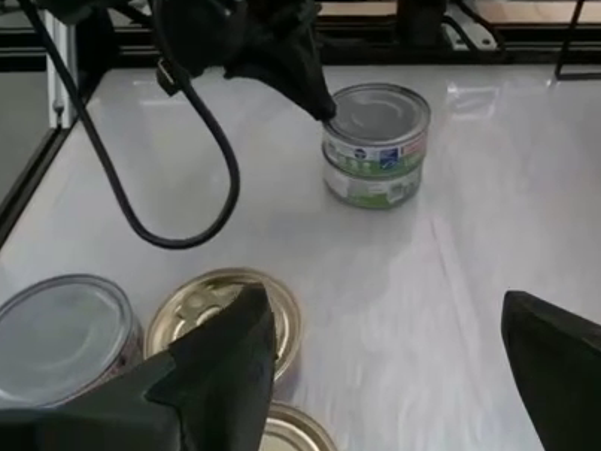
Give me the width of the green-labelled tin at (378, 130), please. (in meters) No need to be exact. About 0.08 m.
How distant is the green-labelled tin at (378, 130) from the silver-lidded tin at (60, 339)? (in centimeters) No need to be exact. About 26 cm.
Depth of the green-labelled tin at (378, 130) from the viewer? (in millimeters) About 381 mm.
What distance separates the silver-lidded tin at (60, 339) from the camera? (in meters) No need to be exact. About 0.27 m.
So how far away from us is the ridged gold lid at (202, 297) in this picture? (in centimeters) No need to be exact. About 28 cm.
